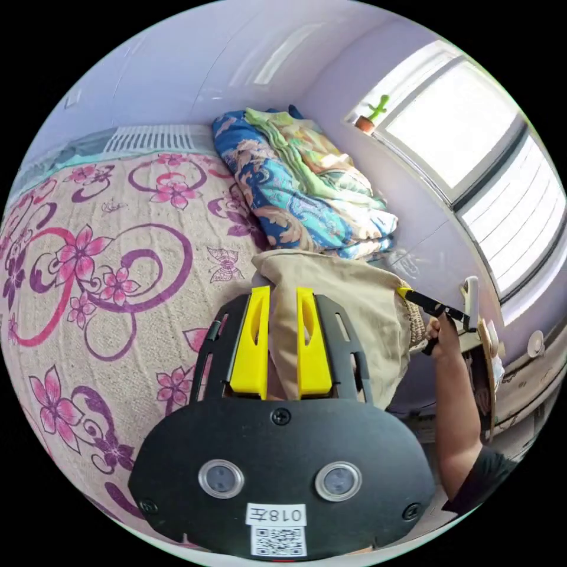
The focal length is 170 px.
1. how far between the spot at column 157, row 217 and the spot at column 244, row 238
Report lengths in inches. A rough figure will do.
8 in
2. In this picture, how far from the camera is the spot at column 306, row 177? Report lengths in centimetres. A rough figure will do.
44 cm
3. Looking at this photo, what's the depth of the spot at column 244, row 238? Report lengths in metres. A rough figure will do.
0.39 m
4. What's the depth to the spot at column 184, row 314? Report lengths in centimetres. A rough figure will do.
24 cm
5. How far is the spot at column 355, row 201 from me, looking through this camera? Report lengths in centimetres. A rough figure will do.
53 cm
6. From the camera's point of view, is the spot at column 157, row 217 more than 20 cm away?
Yes
